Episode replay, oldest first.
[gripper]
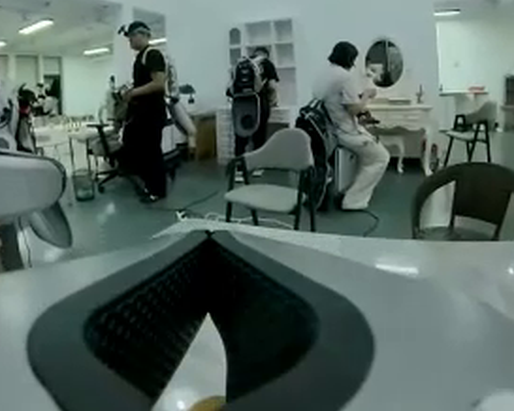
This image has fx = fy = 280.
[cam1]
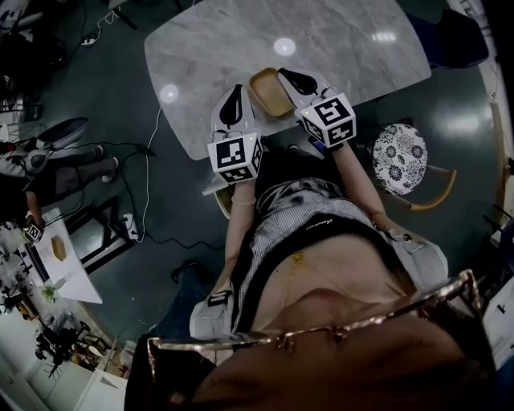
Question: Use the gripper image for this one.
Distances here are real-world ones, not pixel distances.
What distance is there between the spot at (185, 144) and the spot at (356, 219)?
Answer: 235 cm

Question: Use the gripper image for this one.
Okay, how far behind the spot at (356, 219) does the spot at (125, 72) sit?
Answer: 113 cm

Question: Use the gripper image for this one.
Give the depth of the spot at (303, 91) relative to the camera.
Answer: 318 cm

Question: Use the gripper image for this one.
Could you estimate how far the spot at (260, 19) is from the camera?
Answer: 304 cm

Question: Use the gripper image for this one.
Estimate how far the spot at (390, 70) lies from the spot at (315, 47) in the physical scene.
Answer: 91 cm

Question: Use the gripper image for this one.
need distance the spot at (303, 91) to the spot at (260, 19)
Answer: 108 cm

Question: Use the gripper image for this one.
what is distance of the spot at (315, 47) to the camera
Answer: 297 cm

